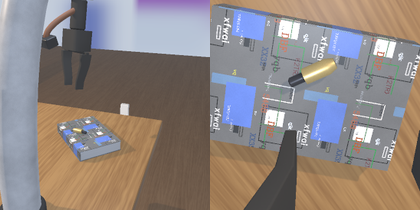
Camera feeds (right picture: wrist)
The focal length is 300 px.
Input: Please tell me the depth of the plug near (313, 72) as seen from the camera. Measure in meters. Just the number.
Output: 0.245
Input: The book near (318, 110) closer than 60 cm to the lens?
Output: Yes.
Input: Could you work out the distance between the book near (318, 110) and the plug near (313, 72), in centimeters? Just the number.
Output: 4.1
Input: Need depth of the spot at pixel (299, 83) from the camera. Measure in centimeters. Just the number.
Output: 25.3
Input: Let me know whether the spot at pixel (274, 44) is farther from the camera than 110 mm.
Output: Yes.
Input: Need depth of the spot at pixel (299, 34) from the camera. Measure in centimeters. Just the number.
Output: 24.8
